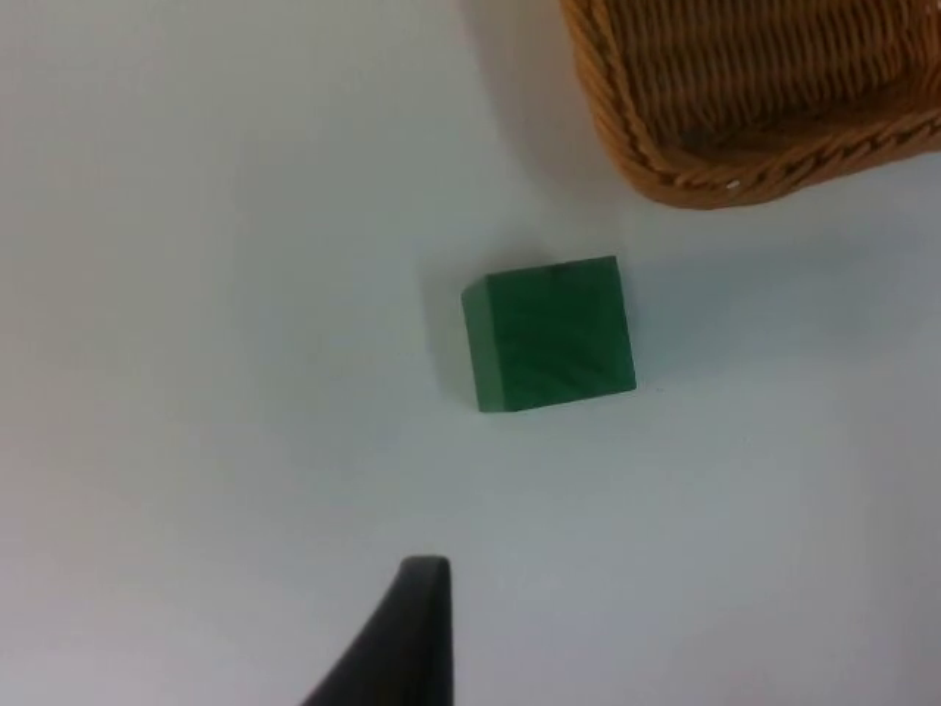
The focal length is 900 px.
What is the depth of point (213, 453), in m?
0.338
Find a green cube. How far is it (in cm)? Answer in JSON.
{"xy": [552, 333], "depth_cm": 31.2}
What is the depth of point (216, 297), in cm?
34.1
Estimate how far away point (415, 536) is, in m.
0.349
